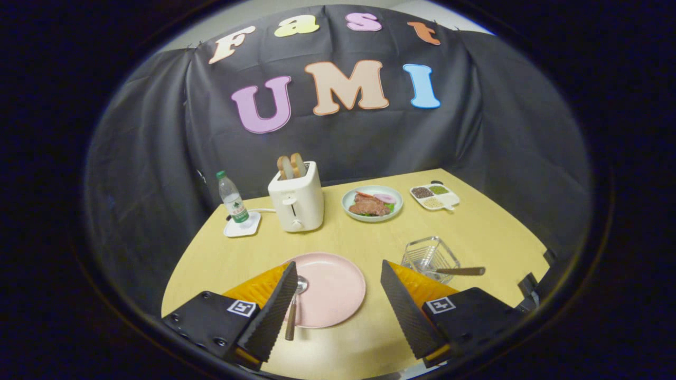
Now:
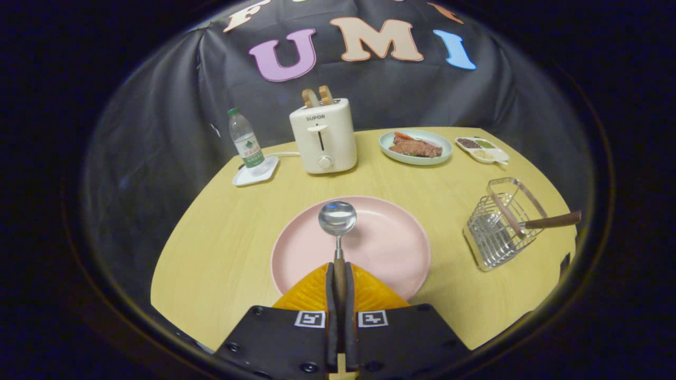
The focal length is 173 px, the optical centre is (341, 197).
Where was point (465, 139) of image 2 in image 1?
[420, 188]
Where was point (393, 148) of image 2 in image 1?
[352, 208]
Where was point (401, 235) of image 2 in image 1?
[350, 280]
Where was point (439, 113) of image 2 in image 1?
[401, 160]
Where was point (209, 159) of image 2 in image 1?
[198, 204]
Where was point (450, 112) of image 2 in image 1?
[412, 157]
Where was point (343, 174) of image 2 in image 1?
[312, 232]
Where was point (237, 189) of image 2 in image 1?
[228, 239]
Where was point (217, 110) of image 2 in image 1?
[204, 159]
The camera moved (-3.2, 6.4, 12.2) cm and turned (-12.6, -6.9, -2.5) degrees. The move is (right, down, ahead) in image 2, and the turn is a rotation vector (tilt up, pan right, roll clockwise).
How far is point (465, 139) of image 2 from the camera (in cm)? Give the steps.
Same point in image 1: (420, 188)
Lens distortion: too large to triangulate
Estimated depth ≈ 43.2 cm
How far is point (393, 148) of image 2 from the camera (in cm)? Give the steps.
Same point in image 1: (352, 208)
Lens distortion: too large to triangulate
Estimated depth ≈ 41.9 cm
